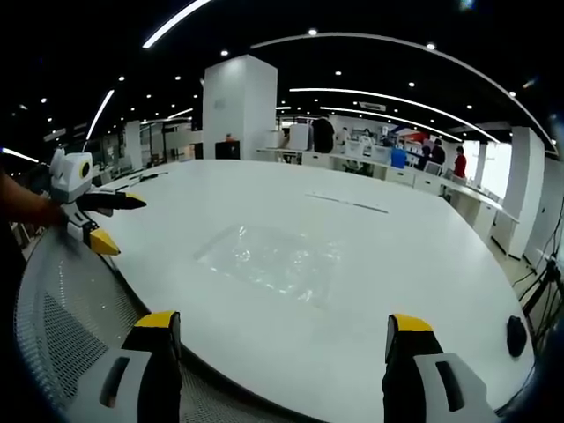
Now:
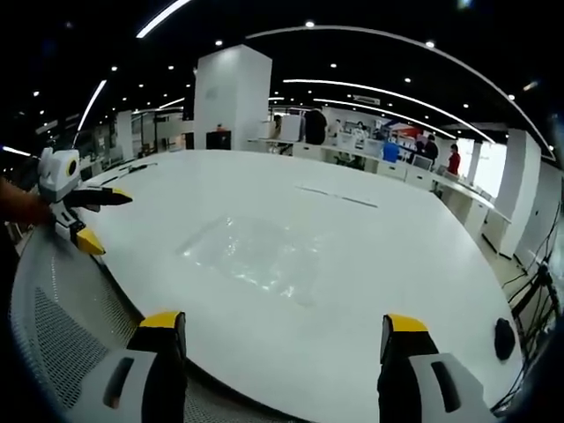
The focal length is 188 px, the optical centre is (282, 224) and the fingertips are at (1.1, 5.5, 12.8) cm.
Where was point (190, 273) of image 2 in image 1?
[205, 279]
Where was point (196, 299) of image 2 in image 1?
[211, 303]
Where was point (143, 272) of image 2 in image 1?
[156, 278]
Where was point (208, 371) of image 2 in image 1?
[223, 374]
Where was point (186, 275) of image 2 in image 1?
[201, 280]
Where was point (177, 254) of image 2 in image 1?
[191, 260]
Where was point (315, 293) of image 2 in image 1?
[330, 296]
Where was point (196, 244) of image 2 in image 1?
[210, 251]
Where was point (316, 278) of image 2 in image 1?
[331, 282]
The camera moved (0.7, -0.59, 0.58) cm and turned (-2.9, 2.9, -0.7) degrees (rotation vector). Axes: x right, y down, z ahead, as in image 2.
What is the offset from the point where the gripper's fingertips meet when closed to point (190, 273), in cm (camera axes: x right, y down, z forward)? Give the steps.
In image 1: (205, 279)
Lens distortion: too large to triangulate
Depth ≈ 25.6 cm
Right of the camera ≈ -14.1 cm
Down from the camera ≈ 7.5 cm
Offset = (right, down, depth) - fingertips = (-14.1, 7.5, 25.6) - (1.1, 5.5, 12.8) = (-15.2, 2.0, 12.8) cm
Between the fingers? no
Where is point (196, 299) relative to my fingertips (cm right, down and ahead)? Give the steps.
In image 1: (211, 303)
Lens distortion: too large to triangulate
Depth ≈ 21.7 cm
Right of the camera ≈ -11.5 cm
Down from the camera ≈ 9.9 cm
Offset = (right, down, depth) - fingertips = (-11.5, 9.9, 21.7) - (1.1, 5.5, 12.8) = (-12.6, 4.4, 8.9) cm
Between the fingers? no
